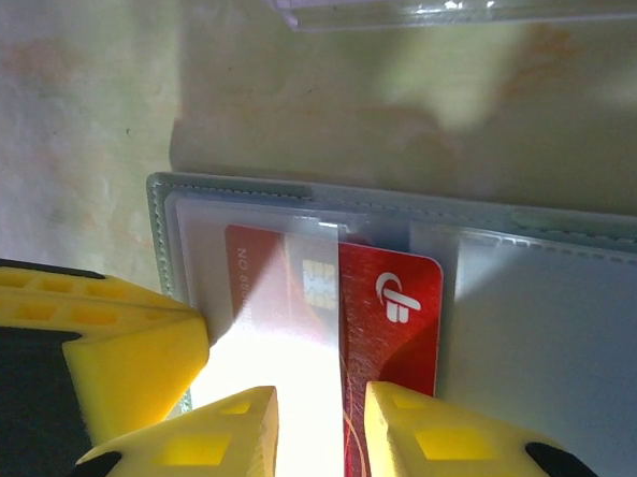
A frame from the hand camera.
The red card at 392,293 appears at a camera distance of 8.4 cm.
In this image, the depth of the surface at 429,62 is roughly 7.5 cm.
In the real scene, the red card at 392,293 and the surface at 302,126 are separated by 4.2 cm, point to point.
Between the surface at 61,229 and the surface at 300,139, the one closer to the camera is the surface at 300,139.
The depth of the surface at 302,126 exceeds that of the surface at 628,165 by 3.2 cm.
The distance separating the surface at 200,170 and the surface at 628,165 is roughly 9.8 cm.
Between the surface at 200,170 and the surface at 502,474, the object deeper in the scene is the surface at 200,170.
